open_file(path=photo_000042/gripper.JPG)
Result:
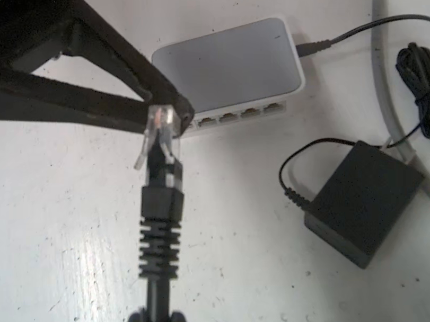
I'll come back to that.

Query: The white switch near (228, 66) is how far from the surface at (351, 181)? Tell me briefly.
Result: Around 10.5 cm, point to point.
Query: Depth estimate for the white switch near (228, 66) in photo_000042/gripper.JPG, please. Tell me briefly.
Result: Estimated at 24.9 cm.
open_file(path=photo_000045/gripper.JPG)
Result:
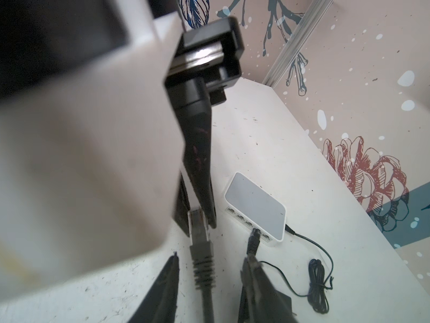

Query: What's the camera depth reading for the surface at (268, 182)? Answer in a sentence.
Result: Its depth is about 36.1 cm.
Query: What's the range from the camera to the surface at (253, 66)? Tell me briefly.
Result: Approximately 71.8 cm.
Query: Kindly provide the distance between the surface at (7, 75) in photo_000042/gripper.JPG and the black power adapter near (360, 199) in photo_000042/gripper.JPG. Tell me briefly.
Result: About 16.9 cm apart.
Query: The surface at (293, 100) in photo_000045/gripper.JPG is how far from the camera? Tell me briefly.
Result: 69.6 cm.
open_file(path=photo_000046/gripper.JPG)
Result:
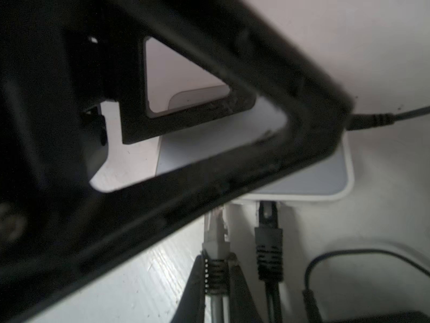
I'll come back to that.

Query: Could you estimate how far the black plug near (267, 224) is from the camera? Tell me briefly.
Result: Estimated at 9.1 cm.
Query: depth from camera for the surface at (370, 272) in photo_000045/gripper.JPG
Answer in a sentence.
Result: It's 33.2 cm away.
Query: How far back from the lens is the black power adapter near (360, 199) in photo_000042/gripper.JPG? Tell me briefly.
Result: Approximately 19.4 cm.
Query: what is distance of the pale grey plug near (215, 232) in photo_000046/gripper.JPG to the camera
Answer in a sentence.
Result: Its depth is about 9.0 cm.
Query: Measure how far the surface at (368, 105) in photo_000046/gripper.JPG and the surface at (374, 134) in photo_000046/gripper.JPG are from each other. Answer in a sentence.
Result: It's about 1.8 cm.
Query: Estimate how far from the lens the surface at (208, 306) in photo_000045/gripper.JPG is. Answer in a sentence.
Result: That's 10.0 cm.
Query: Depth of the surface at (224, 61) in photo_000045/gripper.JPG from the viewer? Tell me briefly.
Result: Roughly 9.5 cm.
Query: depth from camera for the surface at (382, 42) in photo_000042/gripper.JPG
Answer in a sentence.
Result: The surface at (382, 42) in photo_000042/gripper.JPG sits about 26.1 cm away.
